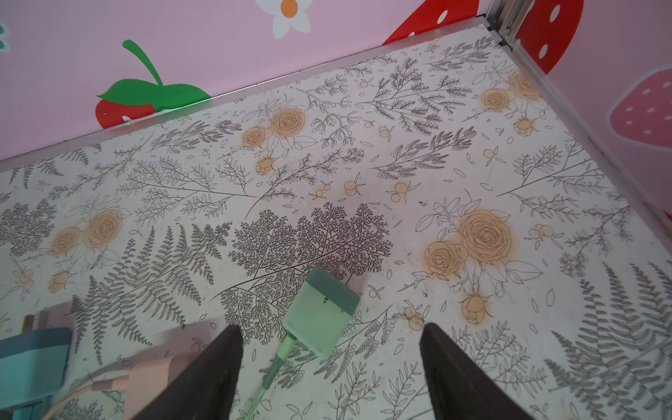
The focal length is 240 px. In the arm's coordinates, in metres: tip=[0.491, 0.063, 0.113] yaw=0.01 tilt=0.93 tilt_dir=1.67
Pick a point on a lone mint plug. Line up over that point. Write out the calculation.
Lone mint plug: at (320, 315)
Going straight down, the gripper lands at: (348, 336)
Error right in the picture ~ -0.017 m
Error up in the picture ~ 0.012 m
Picture right, in the arm's axes = (cos(yaw), sin(yaw)) = (cos(0.01), sin(0.01)) = (1.000, 0.010)
Picture up, in the arm's axes = (-sin(yaw), cos(yaw)) = (-0.010, 1.000)
Move = error right * picture right + error up * picture up = -0.017 * (1.000, 0.010) + 0.012 * (-0.010, 1.000) = (-0.017, 0.012) m
New position = tip + move = (0.491, 0.063) + (-0.017, 0.012) = (0.474, 0.075) m
Distance to move = sqrt((-0.017)**2 + 0.012**2) = 0.021 m
Lined up already (within 0.02 m)? 0.021 >= 0.02, so no
